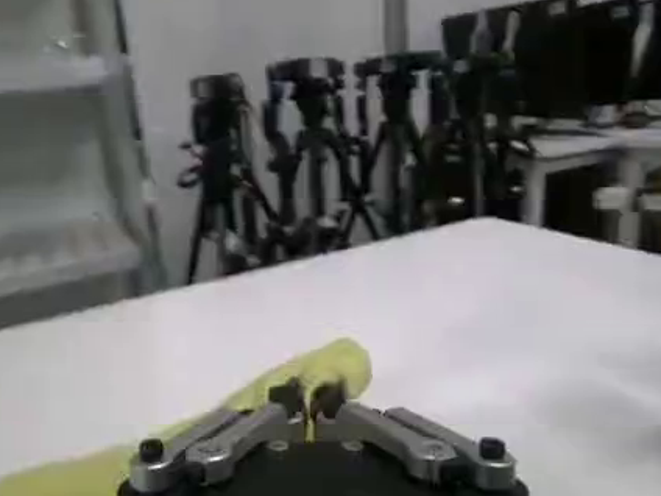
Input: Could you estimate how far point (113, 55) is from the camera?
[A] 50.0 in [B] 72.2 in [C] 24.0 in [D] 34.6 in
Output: D
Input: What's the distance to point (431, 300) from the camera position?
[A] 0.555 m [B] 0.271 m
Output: A
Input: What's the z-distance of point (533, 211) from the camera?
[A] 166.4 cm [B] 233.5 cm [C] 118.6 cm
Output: A
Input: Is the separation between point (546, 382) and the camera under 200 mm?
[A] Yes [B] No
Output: B
